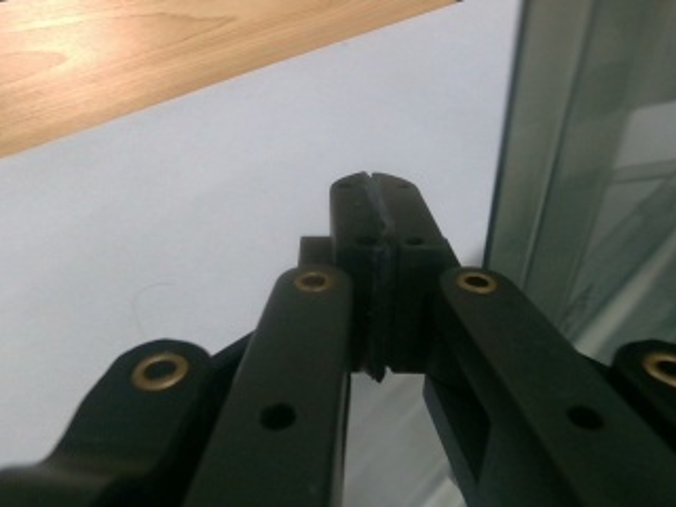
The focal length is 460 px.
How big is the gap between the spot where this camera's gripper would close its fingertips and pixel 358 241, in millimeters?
16

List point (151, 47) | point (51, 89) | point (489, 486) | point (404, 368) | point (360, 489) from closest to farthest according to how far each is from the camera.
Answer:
point (489, 486)
point (404, 368)
point (360, 489)
point (51, 89)
point (151, 47)

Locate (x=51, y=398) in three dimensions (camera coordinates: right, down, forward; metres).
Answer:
(-0.080, 0.040, 0.127)

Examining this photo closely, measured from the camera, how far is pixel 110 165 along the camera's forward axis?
164 millimetres

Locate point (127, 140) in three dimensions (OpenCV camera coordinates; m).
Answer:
(-0.078, -0.042, 0.171)

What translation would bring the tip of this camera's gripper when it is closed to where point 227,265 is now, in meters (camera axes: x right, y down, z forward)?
(-0.043, 0.009, 0.051)

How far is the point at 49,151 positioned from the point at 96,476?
150mm

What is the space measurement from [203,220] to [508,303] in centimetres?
11.8

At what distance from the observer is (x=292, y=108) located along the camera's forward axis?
198mm

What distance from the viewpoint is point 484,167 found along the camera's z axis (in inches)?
8.36

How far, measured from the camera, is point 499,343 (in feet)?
0.216

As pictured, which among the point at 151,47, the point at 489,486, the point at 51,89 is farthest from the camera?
the point at 151,47

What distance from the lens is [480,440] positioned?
0.236 feet

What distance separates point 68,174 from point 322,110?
4.06 inches

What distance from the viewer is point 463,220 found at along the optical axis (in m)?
0.195

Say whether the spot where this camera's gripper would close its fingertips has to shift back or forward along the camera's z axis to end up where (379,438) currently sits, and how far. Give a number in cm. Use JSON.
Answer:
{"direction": "forward", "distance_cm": 3.7}

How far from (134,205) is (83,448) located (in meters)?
0.122

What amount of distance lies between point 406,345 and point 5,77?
20.3cm

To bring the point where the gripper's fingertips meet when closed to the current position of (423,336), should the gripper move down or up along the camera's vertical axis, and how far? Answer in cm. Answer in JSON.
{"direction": "down", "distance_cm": 2.1}

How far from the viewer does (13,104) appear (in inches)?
7.28

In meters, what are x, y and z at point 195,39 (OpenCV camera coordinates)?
(-0.071, -0.107, 0.228)

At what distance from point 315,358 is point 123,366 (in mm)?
27

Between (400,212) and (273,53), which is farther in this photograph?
(273,53)

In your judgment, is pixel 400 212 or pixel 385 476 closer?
pixel 400 212

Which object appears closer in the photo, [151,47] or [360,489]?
[360,489]

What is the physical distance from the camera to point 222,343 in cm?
14.6

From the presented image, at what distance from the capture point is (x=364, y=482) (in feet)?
0.452
